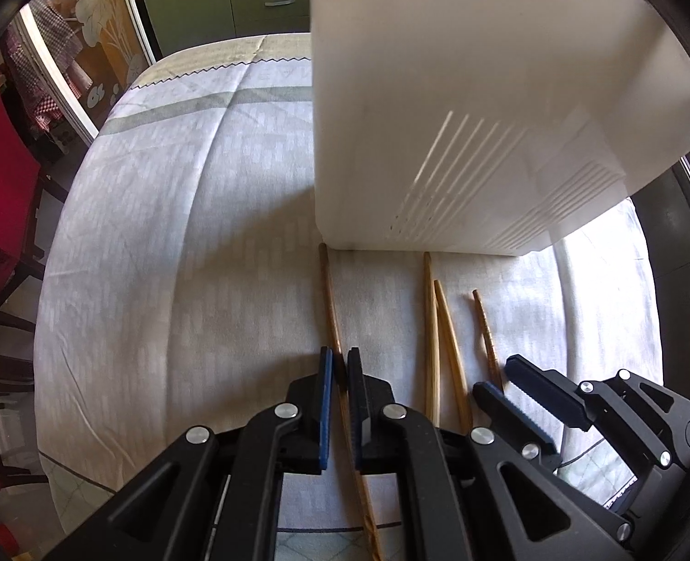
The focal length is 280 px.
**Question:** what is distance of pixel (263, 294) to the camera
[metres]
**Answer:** About 0.134 m from the camera.

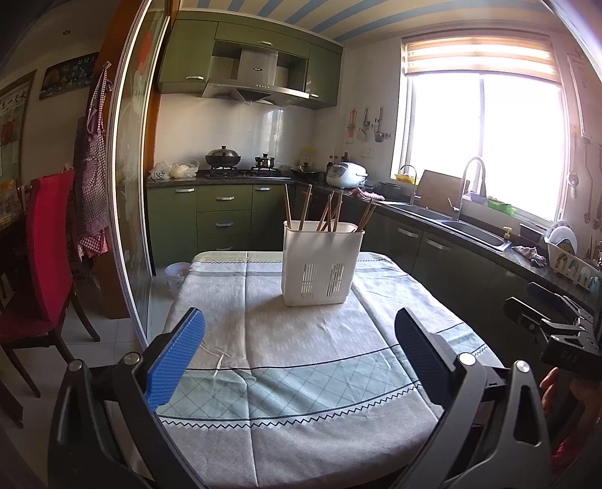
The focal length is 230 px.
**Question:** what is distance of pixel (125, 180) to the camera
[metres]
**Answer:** About 0.877 m from the camera.

